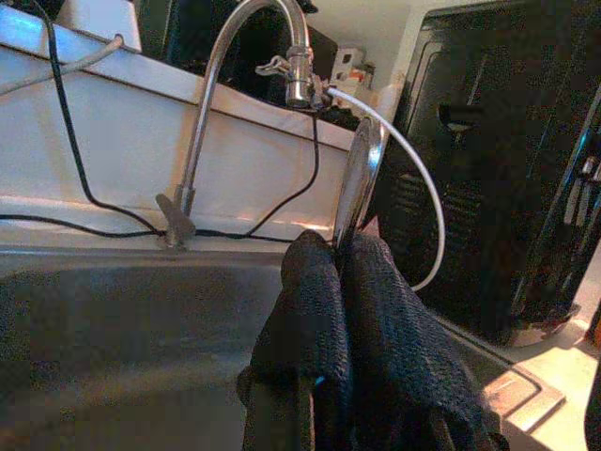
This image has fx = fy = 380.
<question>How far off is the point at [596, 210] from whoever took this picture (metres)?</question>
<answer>It's roughly 0.499m from the lens.</answer>
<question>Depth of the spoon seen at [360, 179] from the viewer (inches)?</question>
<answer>It's about 2.9in away.</answer>
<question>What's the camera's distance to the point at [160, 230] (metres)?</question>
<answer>That's 0.535m.</answer>
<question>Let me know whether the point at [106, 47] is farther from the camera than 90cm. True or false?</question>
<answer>false</answer>
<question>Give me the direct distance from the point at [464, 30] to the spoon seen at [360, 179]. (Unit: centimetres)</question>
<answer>Close to 57.6cm.</answer>
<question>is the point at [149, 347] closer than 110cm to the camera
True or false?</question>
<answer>true</answer>
